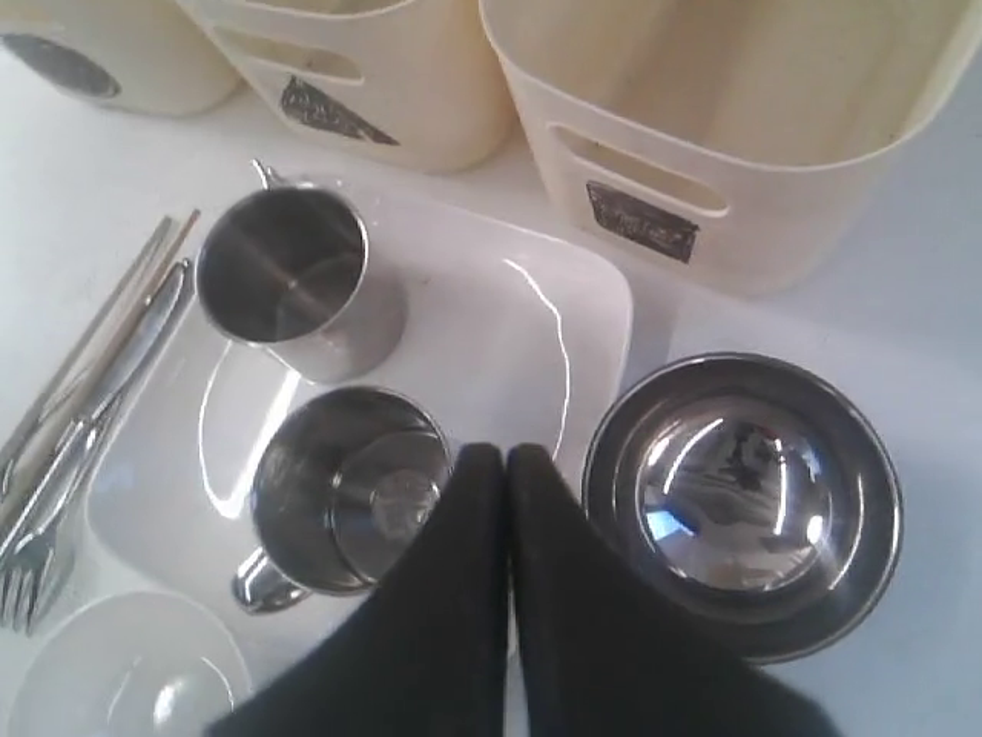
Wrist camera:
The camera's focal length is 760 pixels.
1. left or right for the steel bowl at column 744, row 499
The lateral correction needed for the steel bowl is to the right.
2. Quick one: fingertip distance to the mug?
Distance from the fingertips to the mug: 10.3 inches.
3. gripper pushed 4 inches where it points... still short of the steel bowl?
yep
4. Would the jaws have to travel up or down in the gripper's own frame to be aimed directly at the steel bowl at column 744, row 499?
To aim directly at the steel bowl at column 744, row 499, the end effector must shift, in its own frame, down.
